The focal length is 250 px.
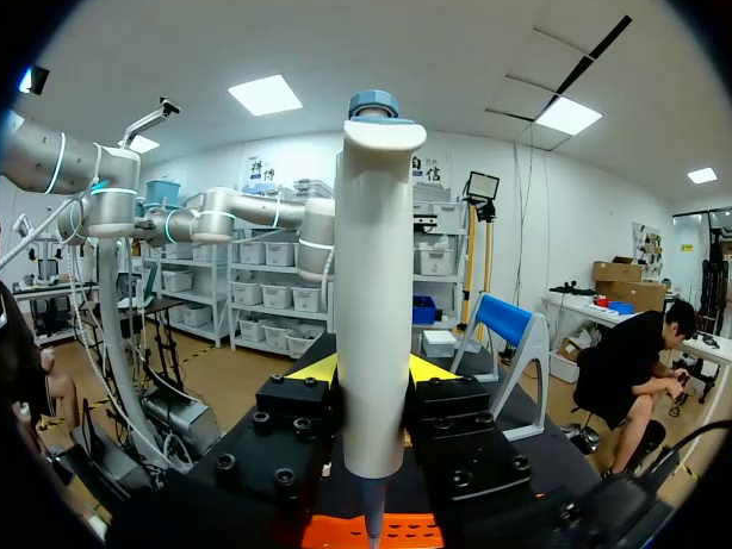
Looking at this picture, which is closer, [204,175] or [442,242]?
[442,242]

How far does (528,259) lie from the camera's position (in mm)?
2520

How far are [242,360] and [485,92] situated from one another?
136.74 inches

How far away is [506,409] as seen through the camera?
48.2 centimetres

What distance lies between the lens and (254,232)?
275.6 cm

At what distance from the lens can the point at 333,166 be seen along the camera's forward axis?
2728 millimetres

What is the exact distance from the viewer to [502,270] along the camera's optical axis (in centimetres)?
256.2

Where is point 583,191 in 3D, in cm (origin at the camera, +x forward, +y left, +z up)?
(233.4, -298.0, 111.8)

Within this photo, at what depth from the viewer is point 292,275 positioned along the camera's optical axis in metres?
2.756

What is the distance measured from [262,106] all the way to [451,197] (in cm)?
228.1

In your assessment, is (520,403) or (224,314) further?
(224,314)

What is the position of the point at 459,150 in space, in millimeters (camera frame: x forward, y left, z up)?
(2541, -1089, 1447)

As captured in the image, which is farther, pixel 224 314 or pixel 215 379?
pixel 224 314

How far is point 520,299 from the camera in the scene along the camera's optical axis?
8.389 ft

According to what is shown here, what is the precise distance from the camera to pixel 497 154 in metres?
2.483

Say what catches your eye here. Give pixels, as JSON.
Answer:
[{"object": "upright white plastic pipette", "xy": [372, 286]}]

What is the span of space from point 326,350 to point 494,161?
2.827 meters

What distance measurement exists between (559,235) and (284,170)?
3552 millimetres
